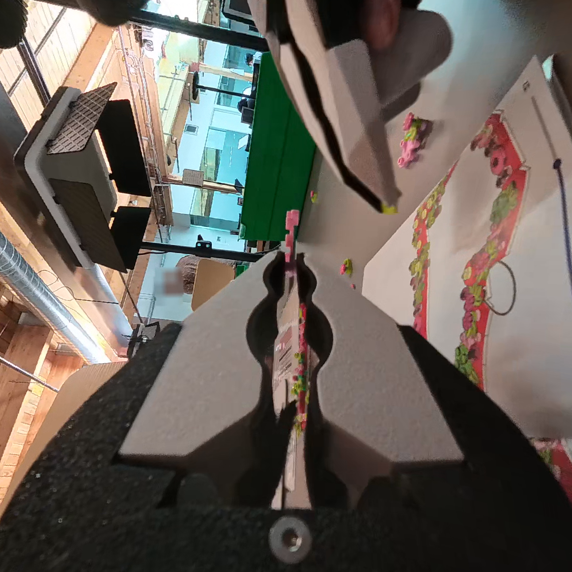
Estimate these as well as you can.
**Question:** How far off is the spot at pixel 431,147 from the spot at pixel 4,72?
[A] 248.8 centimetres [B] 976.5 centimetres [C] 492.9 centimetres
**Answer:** [C]

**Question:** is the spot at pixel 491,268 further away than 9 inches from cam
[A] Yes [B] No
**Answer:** [B]

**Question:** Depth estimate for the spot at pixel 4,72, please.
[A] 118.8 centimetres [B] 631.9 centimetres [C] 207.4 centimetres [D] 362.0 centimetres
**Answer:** [D]

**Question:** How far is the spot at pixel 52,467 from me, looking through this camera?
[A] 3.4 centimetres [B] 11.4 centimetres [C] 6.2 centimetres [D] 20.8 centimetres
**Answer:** [C]

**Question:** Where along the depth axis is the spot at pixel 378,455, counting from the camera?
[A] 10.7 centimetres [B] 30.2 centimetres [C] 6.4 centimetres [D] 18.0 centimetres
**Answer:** [C]

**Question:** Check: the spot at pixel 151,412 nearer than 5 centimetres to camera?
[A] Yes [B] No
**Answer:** [B]

